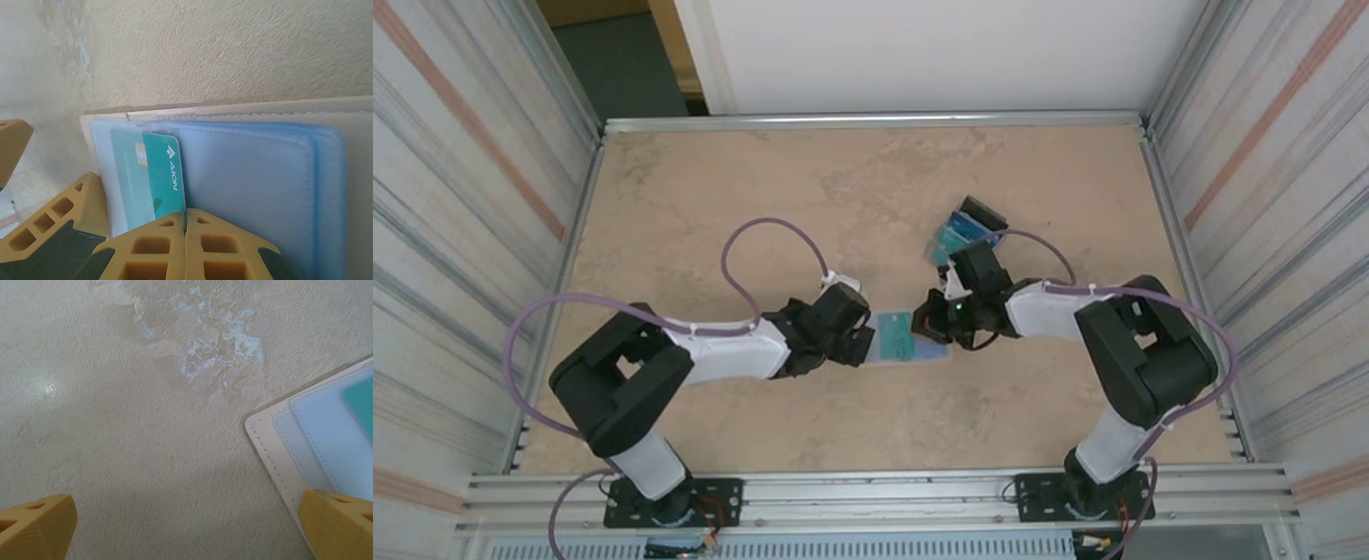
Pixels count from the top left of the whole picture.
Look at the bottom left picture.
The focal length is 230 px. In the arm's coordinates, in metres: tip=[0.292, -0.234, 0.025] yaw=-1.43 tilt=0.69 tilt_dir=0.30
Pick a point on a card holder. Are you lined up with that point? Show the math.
Card holder: at (315, 437)
Where the gripper would land if it went straight down: (188, 498)
Offset right in the image: about 0.056 m
Offset up in the image: about 0.026 m
Image right, in the arm's axes = (cos(yaw), sin(yaw)) = (cos(-1.43), sin(-1.43)) = (0.140, -0.990)
Image up, in the arm's axes = (-sin(yaw), cos(yaw)) = (0.990, 0.140)
Move = offset right * image right + offset up * image up = 0.056 * (0.140, -0.990) + 0.026 * (0.990, 0.140) = (0.034, -0.052) m
New position = tip + move = (0.292, -0.234) + (0.034, -0.052) = (0.326, -0.286) m
Distance to move = sqrt(0.034^2 + (-0.052)^2) = 0.062 m
Lined up (within 0.02 m)? 0.062 >= 0.02, so no
